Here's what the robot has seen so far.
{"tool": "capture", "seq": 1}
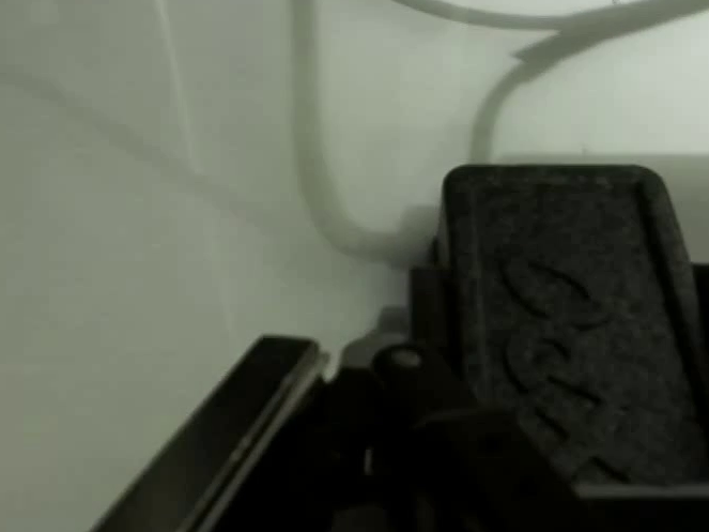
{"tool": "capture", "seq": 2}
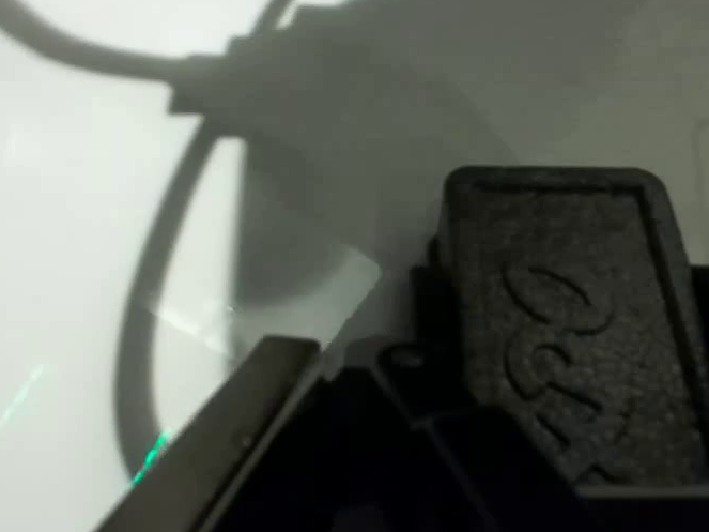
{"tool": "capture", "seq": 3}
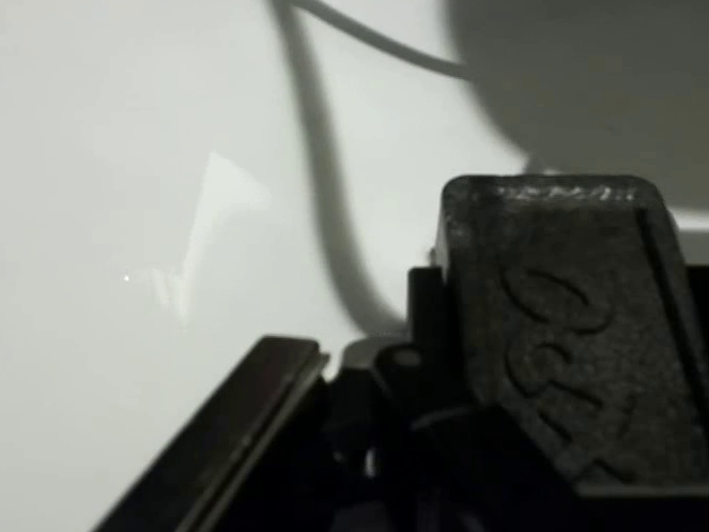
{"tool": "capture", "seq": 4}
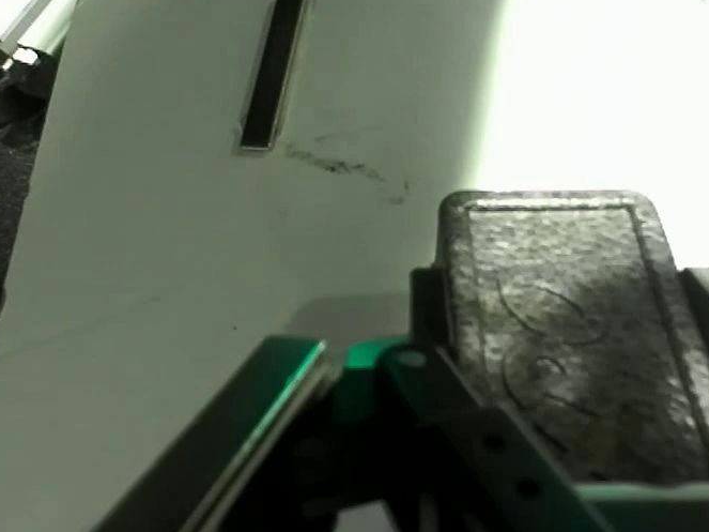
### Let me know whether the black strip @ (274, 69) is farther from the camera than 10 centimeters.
Yep.

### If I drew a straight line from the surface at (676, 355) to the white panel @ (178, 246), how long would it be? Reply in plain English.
Roughly 14.5 centimeters in a straight line.

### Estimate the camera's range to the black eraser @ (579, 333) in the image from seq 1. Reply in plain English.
Depth: 13.8 centimeters.

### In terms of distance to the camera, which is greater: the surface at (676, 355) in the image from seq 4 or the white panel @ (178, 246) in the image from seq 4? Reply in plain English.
The white panel @ (178, 246) in the image from seq 4 is the more distant one.

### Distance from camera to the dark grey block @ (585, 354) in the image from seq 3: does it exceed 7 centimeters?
Yep.

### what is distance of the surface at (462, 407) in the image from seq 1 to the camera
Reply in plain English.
It's about 10.5 centimeters away.

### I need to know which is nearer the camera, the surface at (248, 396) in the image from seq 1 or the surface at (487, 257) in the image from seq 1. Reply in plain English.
The surface at (248, 396) in the image from seq 1 sits closer.

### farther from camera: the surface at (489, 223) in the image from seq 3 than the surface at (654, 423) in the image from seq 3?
Yep.

